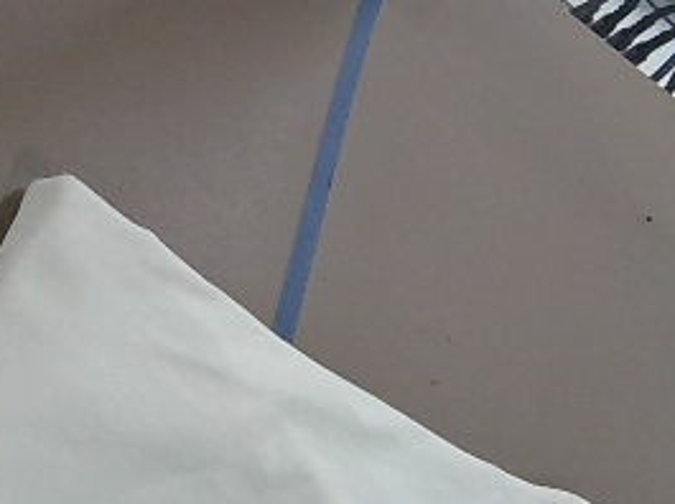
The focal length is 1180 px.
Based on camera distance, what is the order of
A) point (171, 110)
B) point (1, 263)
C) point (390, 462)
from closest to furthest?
point (1, 263), point (171, 110), point (390, 462)

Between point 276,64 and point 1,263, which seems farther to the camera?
point 276,64

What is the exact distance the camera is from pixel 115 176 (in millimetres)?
395

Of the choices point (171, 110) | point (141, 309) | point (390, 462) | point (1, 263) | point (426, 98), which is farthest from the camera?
point (426, 98)

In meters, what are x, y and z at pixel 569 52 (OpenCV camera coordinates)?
(0.109, -0.096, 0.585)

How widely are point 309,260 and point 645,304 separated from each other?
0.202 m

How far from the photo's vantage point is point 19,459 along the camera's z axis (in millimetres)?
346

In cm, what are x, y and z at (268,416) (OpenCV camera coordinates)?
(-2.4, 5.7, 41.2)

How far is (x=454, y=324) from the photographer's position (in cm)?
48.8

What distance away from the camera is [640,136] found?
60.8 cm

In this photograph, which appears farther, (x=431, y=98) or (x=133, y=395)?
(x=431, y=98)

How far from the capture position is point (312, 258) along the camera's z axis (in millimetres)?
445

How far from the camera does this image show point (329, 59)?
47.6cm

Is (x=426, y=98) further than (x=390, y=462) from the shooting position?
Yes

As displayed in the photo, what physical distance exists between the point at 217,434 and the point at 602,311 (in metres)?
0.224

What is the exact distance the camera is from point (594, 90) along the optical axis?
592 mm

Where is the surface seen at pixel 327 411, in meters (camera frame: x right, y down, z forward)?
(-0.004, 0.057, 0.431)

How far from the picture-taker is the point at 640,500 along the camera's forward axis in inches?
21.20

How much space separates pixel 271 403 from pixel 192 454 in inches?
1.52

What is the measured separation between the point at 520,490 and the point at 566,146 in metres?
0.166

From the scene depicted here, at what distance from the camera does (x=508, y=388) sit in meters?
0.500

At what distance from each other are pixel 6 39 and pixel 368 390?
18.4 cm

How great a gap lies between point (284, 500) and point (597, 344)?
0.195 metres
